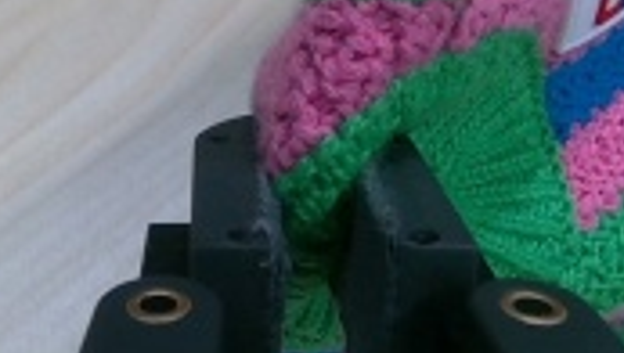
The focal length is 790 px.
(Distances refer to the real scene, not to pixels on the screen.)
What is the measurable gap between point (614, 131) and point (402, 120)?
0.04 metres

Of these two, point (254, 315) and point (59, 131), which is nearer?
point (254, 315)

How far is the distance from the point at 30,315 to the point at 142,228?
0.03m

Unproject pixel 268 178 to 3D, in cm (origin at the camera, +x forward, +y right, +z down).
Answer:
(9.4, -0.5, 0.0)

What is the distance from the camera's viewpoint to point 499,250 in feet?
0.36

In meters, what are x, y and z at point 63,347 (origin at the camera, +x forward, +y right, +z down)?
(0.170, -0.055, 0.038)

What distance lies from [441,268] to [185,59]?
16.1cm

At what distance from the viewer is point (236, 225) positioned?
82 millimetres

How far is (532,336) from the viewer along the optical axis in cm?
6.9

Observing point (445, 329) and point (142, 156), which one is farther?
point (142, 156)

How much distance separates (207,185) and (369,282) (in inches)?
0.85

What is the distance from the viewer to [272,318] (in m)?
0.08

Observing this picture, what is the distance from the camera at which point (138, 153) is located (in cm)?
20.3

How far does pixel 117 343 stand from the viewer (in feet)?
0.22

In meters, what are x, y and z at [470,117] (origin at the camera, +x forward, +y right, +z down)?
(0.100, 0.019, -0.008)

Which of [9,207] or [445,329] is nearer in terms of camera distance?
[445,329]

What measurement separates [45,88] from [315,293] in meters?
0.14

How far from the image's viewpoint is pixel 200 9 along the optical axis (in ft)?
0.78

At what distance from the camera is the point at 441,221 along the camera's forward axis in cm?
8.1

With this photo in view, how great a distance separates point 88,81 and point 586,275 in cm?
14.8

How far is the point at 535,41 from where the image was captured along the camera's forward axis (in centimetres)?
9.9
